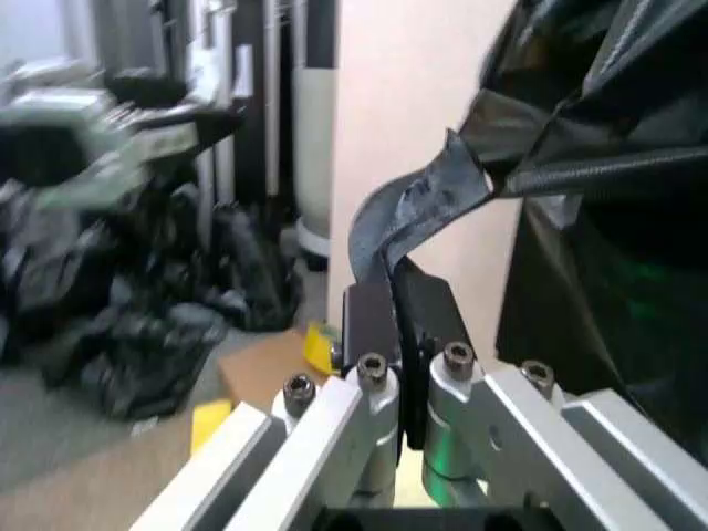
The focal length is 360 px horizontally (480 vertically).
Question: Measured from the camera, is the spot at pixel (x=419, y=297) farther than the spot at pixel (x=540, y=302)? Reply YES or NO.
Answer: NO

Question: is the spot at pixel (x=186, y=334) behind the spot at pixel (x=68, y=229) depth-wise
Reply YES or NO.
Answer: YES

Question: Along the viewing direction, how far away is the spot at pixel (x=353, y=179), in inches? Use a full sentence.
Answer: The camera's distance to the spot at pixel (x=353, y=179) comes out to 28.8 inches.

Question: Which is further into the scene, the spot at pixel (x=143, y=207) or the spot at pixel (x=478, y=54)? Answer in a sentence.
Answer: Looking at the spot at pixel (x=143, y=207) and the spot at pixel (x=478, y=54), the one further back is the spot at pixel (x=143, y=207).

